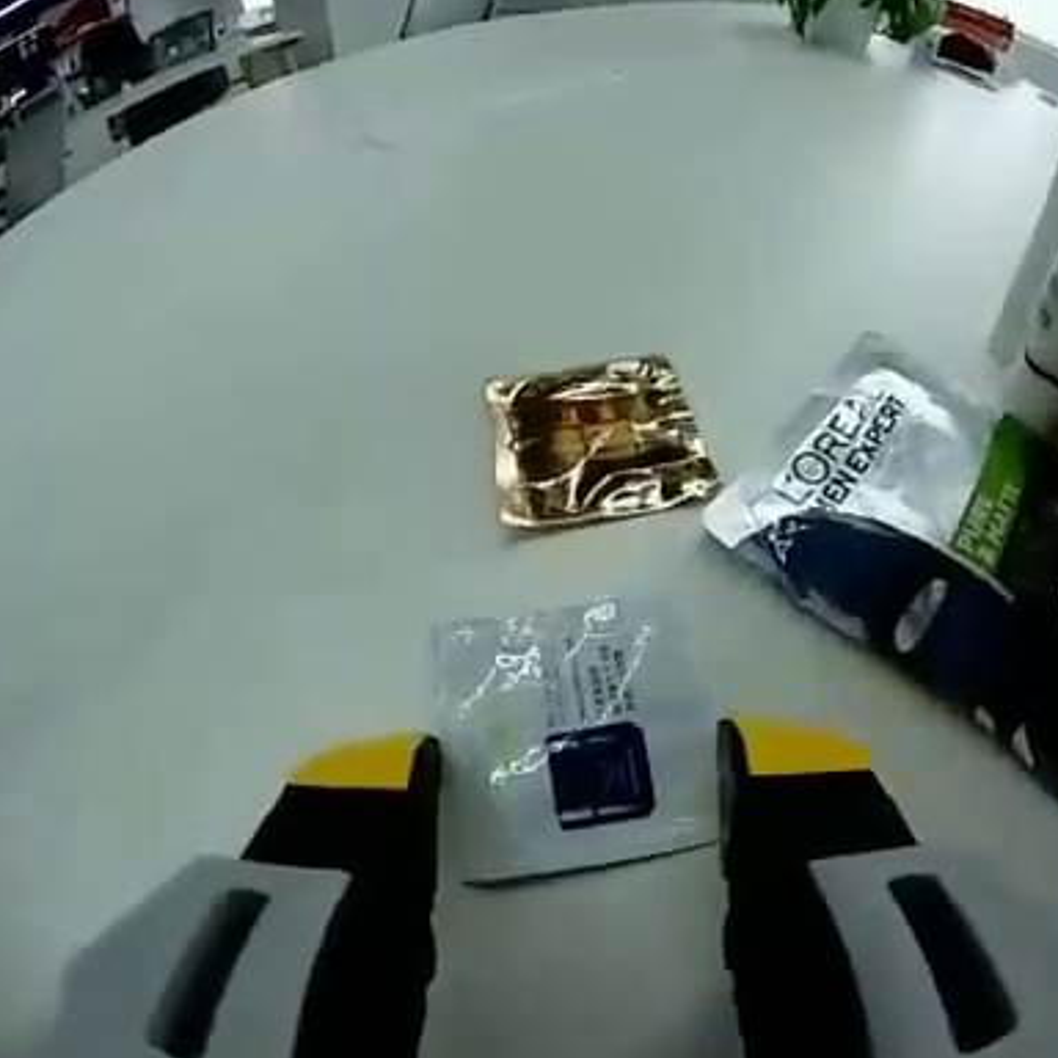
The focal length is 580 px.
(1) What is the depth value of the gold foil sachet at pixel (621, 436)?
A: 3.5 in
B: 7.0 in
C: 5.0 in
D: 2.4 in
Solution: B
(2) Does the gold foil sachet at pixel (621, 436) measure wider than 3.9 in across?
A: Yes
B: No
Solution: B
